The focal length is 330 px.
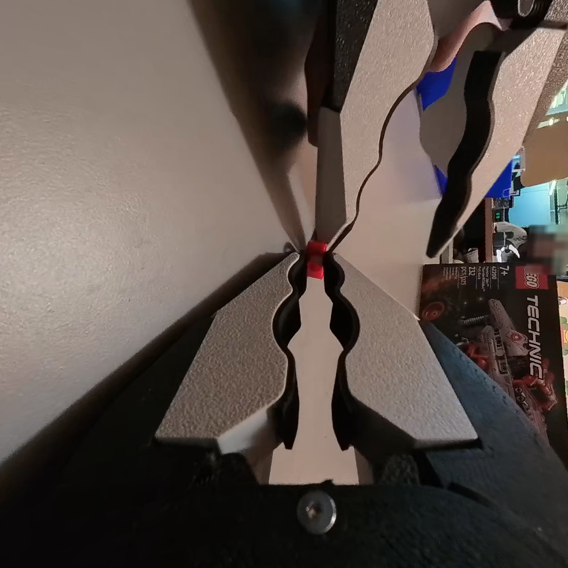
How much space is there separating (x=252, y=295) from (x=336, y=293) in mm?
27

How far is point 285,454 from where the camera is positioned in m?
0.148

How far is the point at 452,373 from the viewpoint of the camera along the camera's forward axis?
2.90 inches

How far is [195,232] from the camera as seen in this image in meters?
0.107

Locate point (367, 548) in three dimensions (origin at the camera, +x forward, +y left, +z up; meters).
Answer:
(0.045, -0.012, -0.037)

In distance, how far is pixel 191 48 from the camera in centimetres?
10.6

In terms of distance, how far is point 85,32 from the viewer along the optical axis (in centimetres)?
8.1

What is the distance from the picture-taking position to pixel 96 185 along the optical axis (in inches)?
3.26

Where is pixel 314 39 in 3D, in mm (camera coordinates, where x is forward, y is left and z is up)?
(119, -12, 90)

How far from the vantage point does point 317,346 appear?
0.173 m

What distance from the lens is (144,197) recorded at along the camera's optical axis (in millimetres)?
93

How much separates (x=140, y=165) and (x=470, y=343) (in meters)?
0.362

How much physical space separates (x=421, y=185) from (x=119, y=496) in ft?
1.403

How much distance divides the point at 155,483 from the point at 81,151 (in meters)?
0.072

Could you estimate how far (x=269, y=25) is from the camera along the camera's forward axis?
5.47 inches

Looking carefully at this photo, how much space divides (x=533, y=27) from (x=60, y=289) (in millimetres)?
170

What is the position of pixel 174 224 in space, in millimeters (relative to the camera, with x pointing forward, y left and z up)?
(100, 32, 18)

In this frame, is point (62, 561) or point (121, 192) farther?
point (121, 192)

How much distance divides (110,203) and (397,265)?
26.8cm
